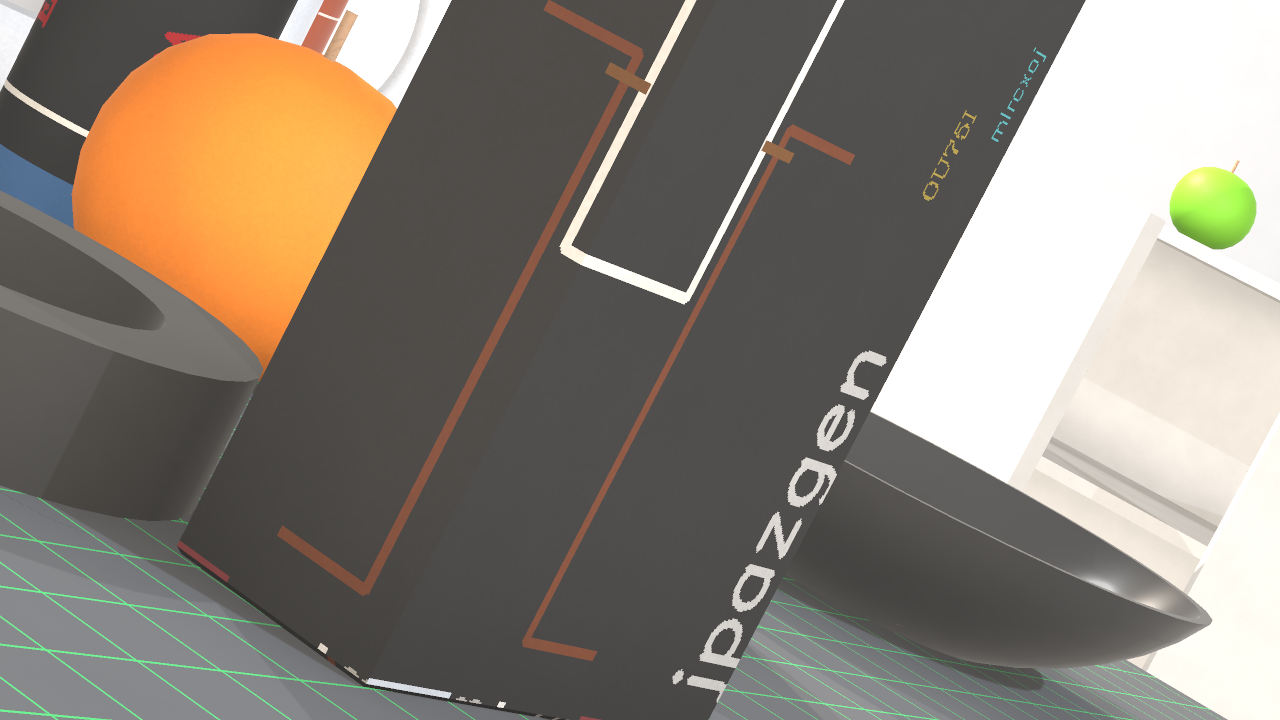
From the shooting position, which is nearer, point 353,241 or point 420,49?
point 353,241

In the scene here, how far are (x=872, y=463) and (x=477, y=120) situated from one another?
41.1 cm

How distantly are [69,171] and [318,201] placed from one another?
0.093 m

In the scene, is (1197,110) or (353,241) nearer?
(353,241)

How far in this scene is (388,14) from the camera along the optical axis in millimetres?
4250

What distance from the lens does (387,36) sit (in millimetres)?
4257

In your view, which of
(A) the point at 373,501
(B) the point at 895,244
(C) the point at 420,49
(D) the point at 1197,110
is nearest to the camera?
(A) the point at 373,501

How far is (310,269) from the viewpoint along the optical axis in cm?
61.7

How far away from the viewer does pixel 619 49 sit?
0.459 meters

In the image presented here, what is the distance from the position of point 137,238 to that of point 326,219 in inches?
1.41

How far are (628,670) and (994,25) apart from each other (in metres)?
0.114

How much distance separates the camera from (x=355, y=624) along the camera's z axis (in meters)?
0.465

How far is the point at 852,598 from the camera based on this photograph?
29.71 inches

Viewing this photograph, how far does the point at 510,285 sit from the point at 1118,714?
398 mm

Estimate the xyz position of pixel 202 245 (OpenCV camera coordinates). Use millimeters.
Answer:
(-81, -21, 613)

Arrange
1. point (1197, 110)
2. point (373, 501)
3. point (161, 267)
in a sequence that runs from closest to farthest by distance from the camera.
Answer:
point (373, 501) → point (161, 267) → point (1197, 110)

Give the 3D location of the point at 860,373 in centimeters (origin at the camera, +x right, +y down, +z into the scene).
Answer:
(3.5, 0.2, 52.2)

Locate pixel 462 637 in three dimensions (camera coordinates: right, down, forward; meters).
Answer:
(-0.026, 0.040, 0.474)

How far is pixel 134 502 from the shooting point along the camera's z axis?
1.610 ft

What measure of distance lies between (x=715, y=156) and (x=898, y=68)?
0.040 metres

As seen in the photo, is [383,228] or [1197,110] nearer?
[383,228]

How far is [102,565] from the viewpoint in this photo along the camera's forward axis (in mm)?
456

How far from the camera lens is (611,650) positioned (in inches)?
19.86
